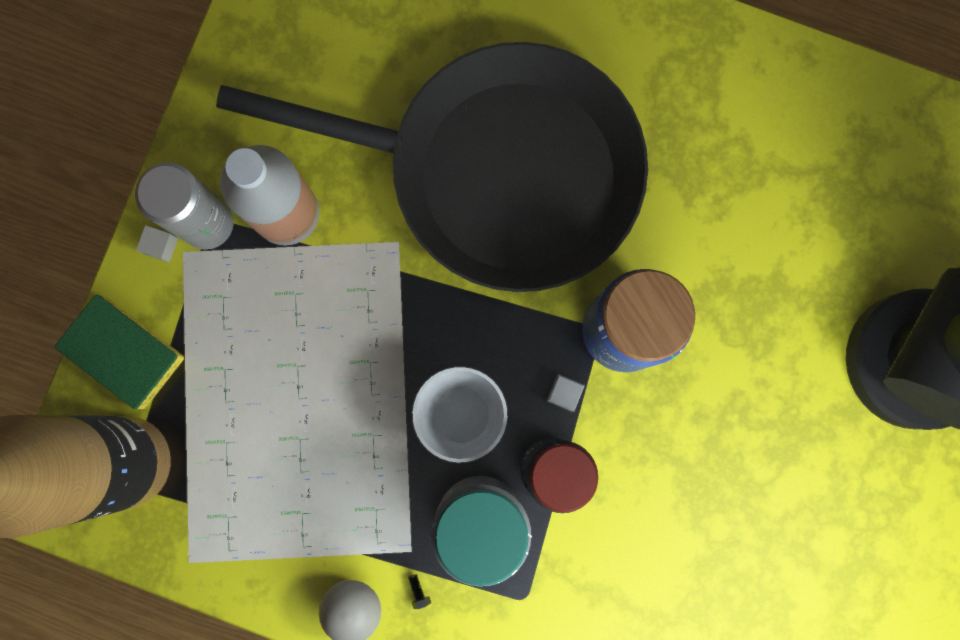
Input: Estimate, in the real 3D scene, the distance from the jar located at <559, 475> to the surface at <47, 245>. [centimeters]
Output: 114.2
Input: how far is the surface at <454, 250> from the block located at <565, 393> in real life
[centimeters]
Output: 17.3
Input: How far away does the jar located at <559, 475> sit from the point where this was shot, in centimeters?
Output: 80.9
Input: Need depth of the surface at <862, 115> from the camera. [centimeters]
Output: 98.4
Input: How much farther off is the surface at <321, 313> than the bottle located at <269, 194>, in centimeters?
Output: 13.5
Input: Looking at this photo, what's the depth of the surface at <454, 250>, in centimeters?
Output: 95.5
